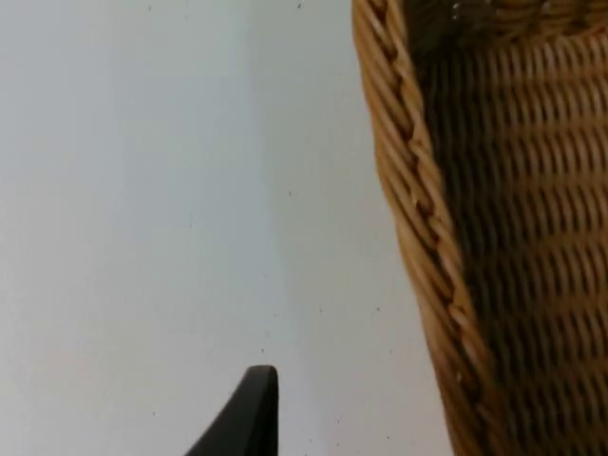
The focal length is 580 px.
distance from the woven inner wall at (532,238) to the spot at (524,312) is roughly 1.2 inches
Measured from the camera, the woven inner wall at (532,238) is 9.3 inches away.
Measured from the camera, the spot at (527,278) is 9.2 inches away.
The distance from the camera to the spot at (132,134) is 9.3 inches.
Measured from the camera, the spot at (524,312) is 9.1 inches away.
